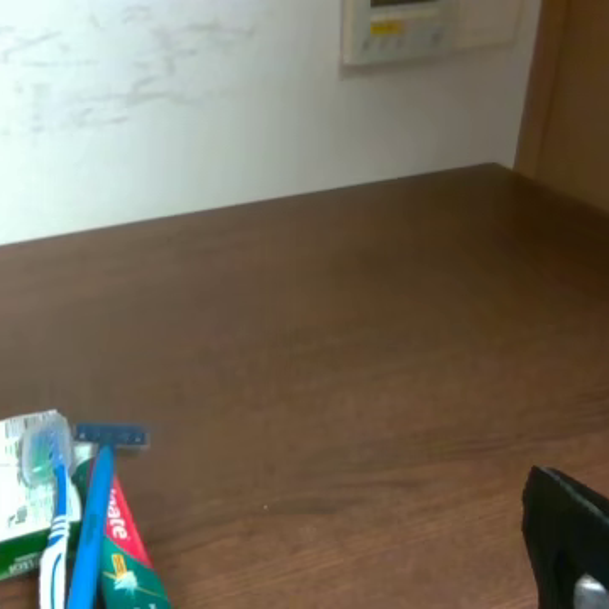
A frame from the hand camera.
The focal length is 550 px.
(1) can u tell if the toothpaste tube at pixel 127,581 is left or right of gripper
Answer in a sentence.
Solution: To grasp the toothpaste tube at pixel 127,581, the jaws have to slide left.
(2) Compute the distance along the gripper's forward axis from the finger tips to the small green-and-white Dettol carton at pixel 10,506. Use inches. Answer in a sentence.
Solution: Projected onto the approach axis, the distance from the fingertips to the small green-and-white Dettol carton at pixel 10,506 comes to 5.1 inches.
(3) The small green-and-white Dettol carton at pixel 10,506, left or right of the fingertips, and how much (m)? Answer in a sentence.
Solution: To be in line with the small green-and-white Dettol carton at pixel 10,506, the fingertips should slide 0.108 meters left.
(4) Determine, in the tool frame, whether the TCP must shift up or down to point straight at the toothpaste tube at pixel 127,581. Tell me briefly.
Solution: It's down.
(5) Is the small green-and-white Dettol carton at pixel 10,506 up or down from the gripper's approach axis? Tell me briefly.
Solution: Shift down.
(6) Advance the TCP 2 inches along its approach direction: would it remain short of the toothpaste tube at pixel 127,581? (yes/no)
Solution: Yes.
